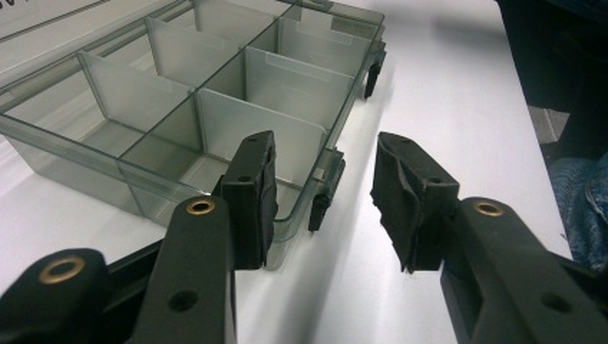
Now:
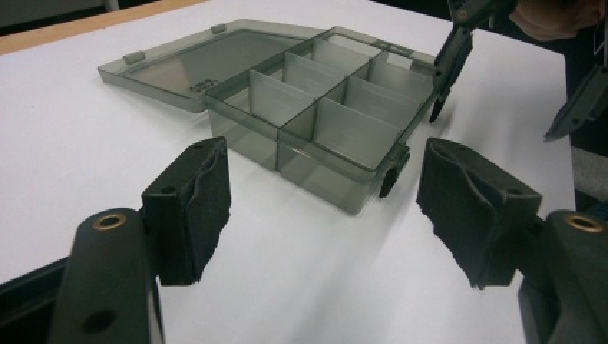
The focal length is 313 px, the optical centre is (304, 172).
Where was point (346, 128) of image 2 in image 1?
[246, 131]
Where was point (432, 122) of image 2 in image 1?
[368, 97]
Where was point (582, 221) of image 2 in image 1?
on the gripper
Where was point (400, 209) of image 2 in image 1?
[342, 242]
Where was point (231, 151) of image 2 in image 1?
[69, 190]
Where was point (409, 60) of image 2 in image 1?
[329, 17]
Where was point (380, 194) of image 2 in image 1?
[310, 227]
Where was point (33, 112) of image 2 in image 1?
out of view
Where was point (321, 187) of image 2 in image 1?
hidden
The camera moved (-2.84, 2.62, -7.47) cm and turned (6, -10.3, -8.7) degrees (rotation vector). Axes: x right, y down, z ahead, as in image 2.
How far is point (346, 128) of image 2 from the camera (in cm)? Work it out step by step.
In image 1: (246, 131)
Lens distortion: small
With the camera's turn undone = (246, 131) rotated by (-6, 10.3, 8.7) degrees = (307, 160)
Parallax in x = 307 - 346 = -39 px
Pixels from centre = 307 - 304 = 3 px
Depth = (focal length × move right - pixels from centre × move ahead) / parallax = (313 × (-2.84) - 3 × (-7.47)) / (-39) = (-888.92 - (-22.41)) / (-39) = -866.51 / (-39) = 22.2 cm
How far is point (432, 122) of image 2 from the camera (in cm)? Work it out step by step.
In image 1: (368, 97)
Lens distortion: small
With the camera's turn undone = (368, 97) rotated by (-6, 10.3, 8.7) degrees = (436, 143)
Parallax in y = 143 - 122 = 21 px
Pixels from centre = 143 - 172 = -29 px
Depth = (focal length × move down - pixels from centre × move ahead) / parallax = (313 × 2.62 - (-29) × (-7.47)) / 21 = (820.06 - 216.63) / 21 = 603.43 / 21 = 28.7 cm
